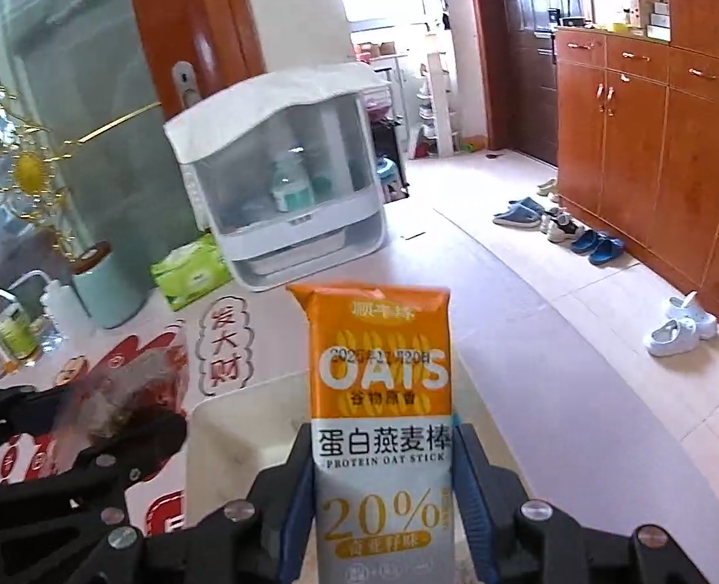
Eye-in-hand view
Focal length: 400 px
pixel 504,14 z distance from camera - 90.8 inches
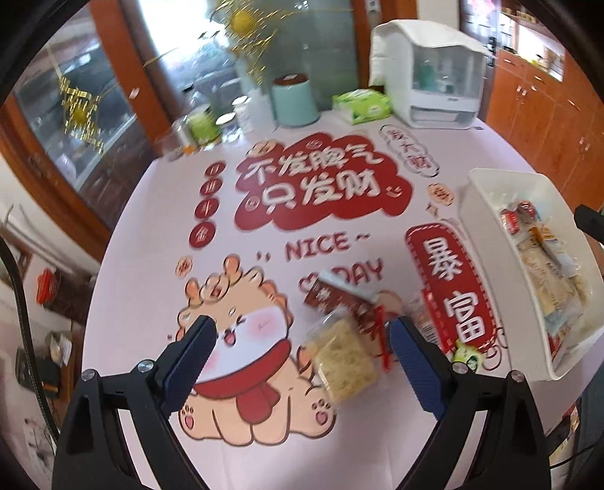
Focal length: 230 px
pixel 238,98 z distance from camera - 19.7 inches
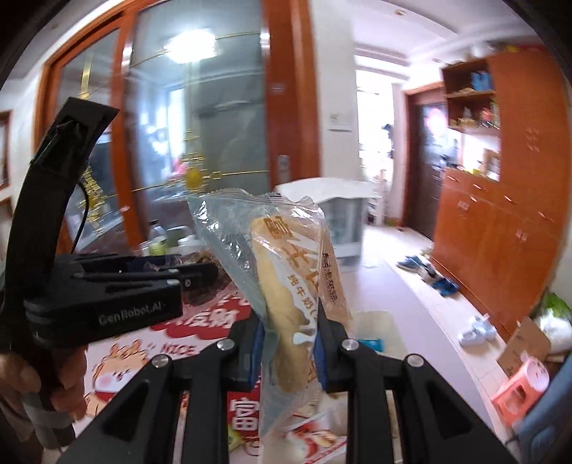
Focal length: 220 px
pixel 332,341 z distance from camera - 3.2 inches
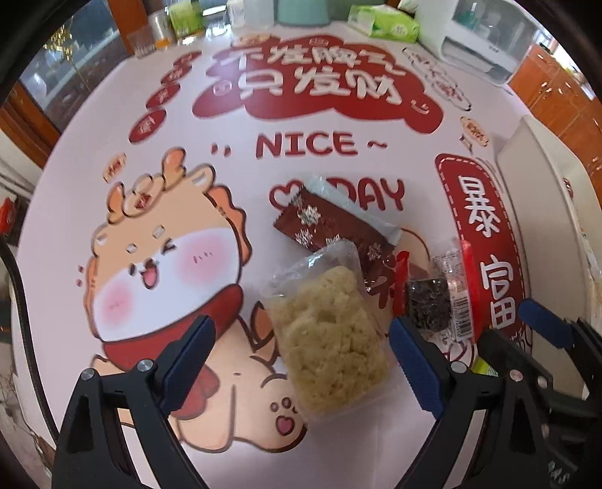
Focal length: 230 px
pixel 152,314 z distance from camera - 5.7 inches
